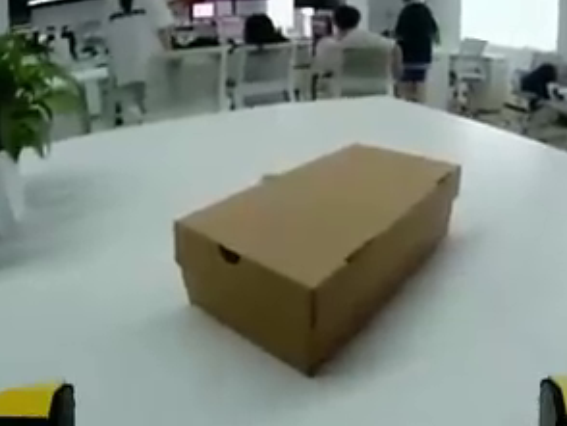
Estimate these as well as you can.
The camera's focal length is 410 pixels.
Pixel (282, 344) sits 31.1 cm from the camera.
From where the picture was taken, pixel (431, 187) is about 39.8 cm away.
Given pixel (305, 234) and pixel (421, 83), the farther one from the lens is pixel (421, 83).
Pixel (313, 324) lies at roughly 28.0 cm from the camera.
Of pixel (550, 346) and pixel (351, 66), the one with the larger depth is pixel (351, 66).
The distance from pixel (313, 324) to pixel (305, 234) is 7.7 cm.
